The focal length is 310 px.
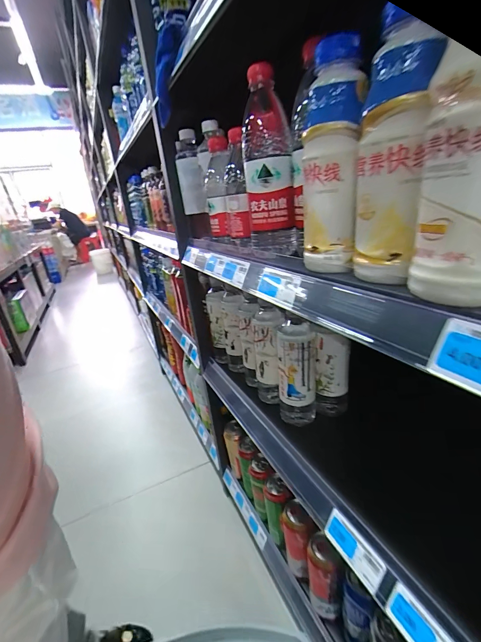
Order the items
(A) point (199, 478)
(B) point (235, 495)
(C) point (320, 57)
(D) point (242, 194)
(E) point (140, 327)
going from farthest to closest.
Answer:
(E) point (140, 327), (A) point (199, 478), (B) point (235, 495), (D) point (242, 194), (C) point (320, 57)

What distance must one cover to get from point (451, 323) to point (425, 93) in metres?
0.150

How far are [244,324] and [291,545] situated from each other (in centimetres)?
43.5

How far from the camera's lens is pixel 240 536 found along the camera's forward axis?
866 mm

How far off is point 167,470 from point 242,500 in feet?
1.157

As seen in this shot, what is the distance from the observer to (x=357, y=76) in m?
0.254

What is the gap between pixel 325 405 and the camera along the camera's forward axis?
1.849ft

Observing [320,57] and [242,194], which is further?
[242,194]

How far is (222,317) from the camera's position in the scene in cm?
67.7

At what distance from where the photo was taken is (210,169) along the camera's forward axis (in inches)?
21.53

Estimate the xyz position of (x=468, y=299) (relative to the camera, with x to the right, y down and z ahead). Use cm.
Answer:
(14.5, -1.4, 19.8)

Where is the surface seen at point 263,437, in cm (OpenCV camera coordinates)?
(4.0, 21.0, 55.6)

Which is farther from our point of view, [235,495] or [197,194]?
[235,495]

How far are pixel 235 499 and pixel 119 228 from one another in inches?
63.87

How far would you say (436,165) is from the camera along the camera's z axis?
194 mm

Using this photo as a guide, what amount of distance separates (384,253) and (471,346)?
0.326 feet

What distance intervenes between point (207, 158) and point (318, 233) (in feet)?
1.037

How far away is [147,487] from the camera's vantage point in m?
1.033

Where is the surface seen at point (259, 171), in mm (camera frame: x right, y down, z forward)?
(23, -186, 388)

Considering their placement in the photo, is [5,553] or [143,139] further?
[143,139]

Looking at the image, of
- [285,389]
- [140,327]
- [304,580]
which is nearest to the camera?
[285,389]

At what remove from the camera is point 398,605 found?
311 millimetres

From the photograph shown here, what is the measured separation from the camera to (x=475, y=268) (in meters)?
0.191
